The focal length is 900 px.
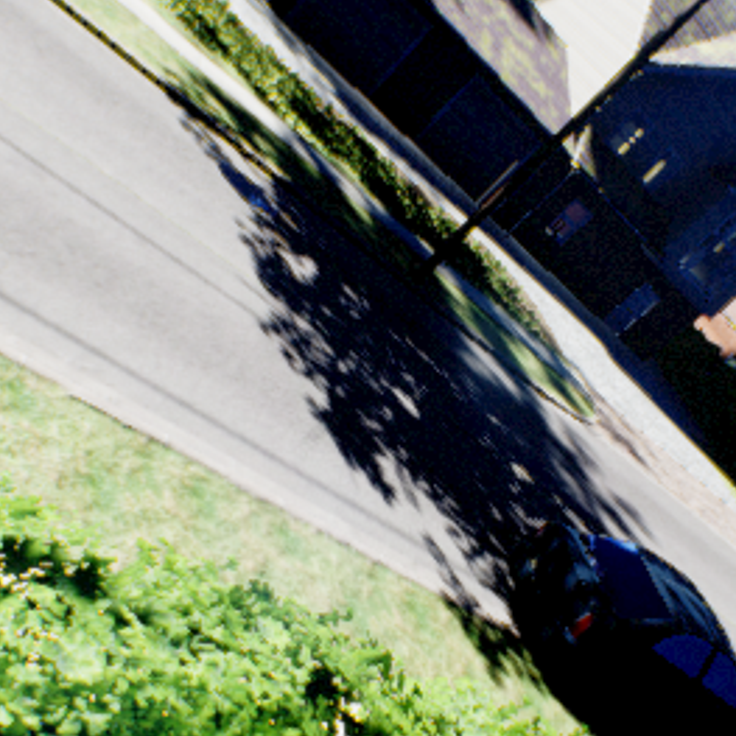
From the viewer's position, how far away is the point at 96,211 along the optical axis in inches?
409

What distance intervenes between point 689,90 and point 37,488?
2939 cm

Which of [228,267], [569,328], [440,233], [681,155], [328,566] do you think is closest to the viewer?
[328,566]

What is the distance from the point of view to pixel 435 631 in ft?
29.6

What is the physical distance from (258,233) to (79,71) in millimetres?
3201

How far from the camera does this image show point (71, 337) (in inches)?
328

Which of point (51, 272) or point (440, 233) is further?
point (440, 233)

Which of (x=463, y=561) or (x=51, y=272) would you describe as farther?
(x=463, y=561)

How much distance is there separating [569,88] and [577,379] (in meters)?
13.8

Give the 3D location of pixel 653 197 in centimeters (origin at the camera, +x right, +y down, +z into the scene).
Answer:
(1051, -612, 3270)

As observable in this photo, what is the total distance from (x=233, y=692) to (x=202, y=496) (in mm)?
3902

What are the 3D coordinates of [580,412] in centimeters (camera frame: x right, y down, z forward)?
(511, 112, 2096)

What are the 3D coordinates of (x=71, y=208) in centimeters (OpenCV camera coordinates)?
(-314, -166, 1001)

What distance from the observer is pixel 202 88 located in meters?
16.5

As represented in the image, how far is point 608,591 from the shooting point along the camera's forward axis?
1018cm

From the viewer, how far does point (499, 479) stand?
13923 millimetres

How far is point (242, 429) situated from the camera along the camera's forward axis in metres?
9.34

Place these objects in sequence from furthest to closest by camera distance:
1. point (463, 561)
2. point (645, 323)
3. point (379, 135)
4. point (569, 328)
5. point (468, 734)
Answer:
point (645, 323) → point (569, 328) → point (379, 135) → point (463, 561) → point (468, 734)

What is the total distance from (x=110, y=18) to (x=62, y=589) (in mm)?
13550

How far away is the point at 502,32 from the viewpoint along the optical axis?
30.0 meters

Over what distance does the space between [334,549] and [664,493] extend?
1557cm

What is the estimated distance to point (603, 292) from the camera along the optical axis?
3473cm

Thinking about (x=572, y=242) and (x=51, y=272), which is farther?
(x=572, y=242)
